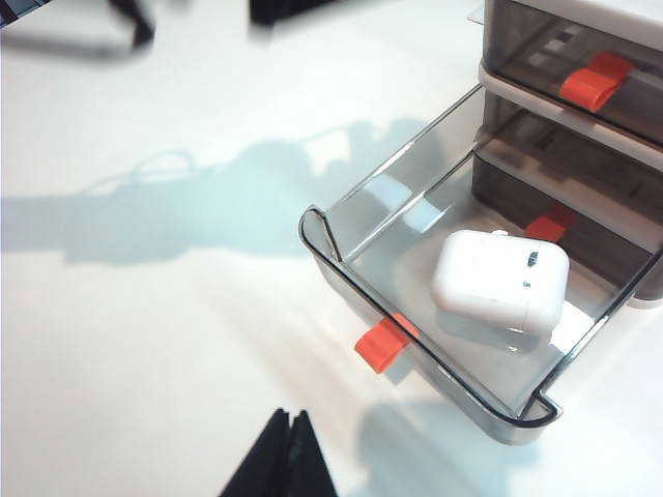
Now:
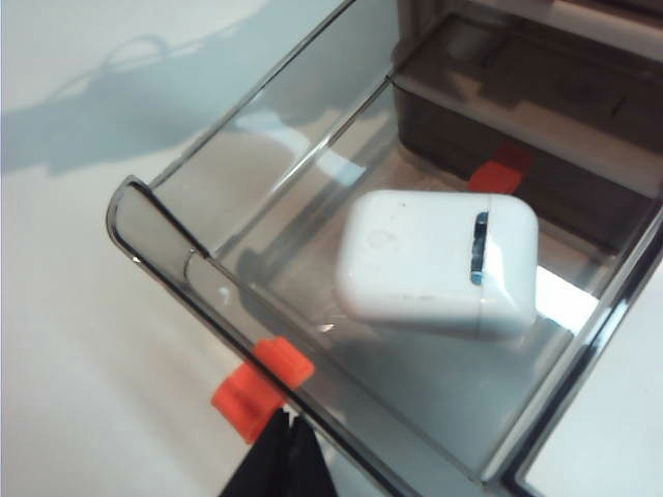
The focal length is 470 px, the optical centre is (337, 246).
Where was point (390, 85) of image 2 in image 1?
[473, 156]
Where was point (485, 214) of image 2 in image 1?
[535, 253]
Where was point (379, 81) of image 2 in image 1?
[466, 153]
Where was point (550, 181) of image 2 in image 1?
[585, 236]
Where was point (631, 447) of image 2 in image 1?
[627, 432]
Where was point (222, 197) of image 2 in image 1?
[359, 222]
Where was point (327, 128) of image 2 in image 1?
[425, 184]
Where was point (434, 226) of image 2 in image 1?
[502, 256]
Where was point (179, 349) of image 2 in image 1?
[298, 327]
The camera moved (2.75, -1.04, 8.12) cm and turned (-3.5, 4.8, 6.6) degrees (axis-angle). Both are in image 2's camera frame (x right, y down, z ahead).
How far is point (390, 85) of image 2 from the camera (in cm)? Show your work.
Same point in image 1: (473, 156)
Lens distortion: small
Without the rotation = (473, 156) rotated by (3.5, -4.8, -6.6) degrees = (420, 115)
Shift in x = 420 - 390 = 30 px
Pixels from centre = 420 - 337 = 83 px
Depth = (focal length × move right - pixels from centre × move ahead) / shift = (470 × 2.75 - 83 × 8.12) / 30 = (1292.5 - 673.96) / 30 = 618.54 / 30 = 20.6 cm
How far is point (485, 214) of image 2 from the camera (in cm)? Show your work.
Same point in image 1: (535, 253)
Lens distortion: small
Without the rotation = (535, 253) rotated by (3.5, -4.8, -6.6) degrees = (488, 205)
Shift in y = 205 - 214 = -9 px, too small to triangulate
Depth ≈ 13.1 cm
